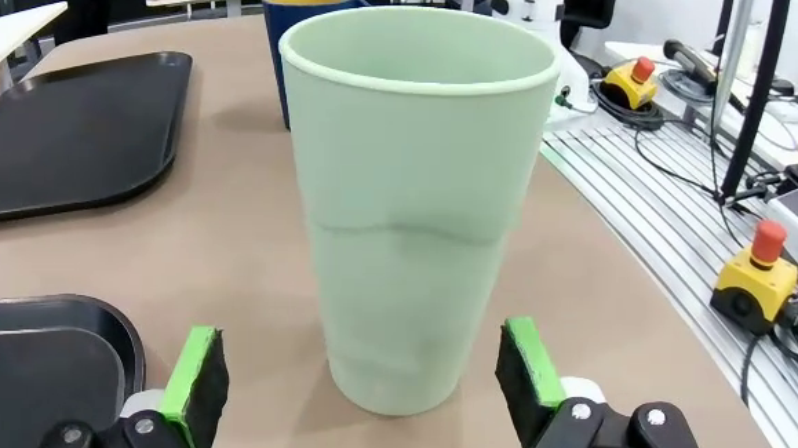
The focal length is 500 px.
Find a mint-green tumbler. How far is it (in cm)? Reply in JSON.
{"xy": [418, 215], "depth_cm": 13.8}
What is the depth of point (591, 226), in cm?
33.4
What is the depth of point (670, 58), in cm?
91.2
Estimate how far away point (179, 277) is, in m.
0.286
